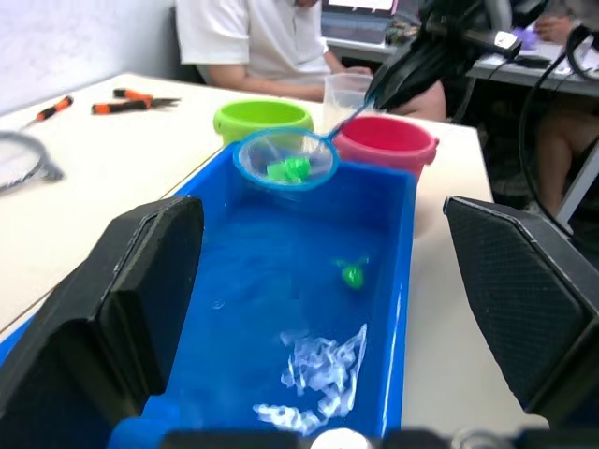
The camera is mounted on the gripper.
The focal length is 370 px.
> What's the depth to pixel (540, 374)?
Approx. 6.3 cm
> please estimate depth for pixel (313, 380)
Approx. 23.4 cm
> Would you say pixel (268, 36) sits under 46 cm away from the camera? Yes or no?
No
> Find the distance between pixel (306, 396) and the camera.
Approx. 22.5 cm
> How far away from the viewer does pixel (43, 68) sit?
Approx. 65.3 cm
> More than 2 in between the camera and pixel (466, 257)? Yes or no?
Yes
